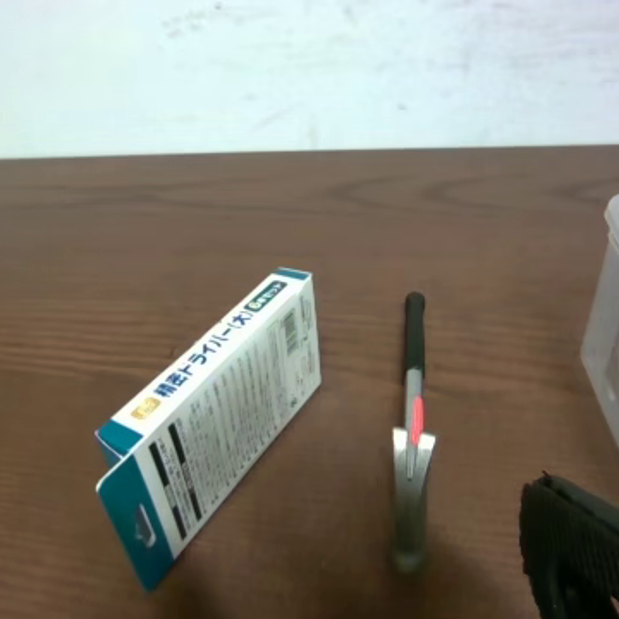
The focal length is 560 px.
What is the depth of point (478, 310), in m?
0.370
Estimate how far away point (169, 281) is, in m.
0.432
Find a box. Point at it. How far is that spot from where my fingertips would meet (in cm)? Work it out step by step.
Where the fingertips would meet: pixel (237, 507), depth ≈ 9.5 cm
Box: pixel (188, 437), depth ≈ 23.2 cm
Ahead = object depth − fingertip depth = 23.2 − 9.5 = 13.7 cm
Right of the fingertips ≈ -2.2 cm
Down from the fingertips ≈ 1.9 cm
Distance = √(ahead² + right² + down²) = √(13.7² + (-2.2)² + 1.9²) = 14.0 cm
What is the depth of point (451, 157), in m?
0.561
